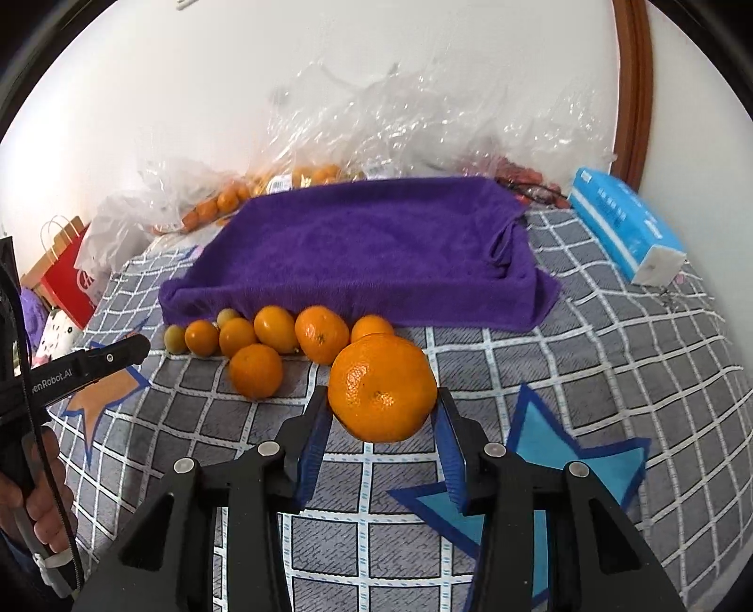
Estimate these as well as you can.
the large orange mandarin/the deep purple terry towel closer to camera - The large orange mandarin.
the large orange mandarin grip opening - 1.6 inches.
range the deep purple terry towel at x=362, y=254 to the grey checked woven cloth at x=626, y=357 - 10.2 inches.
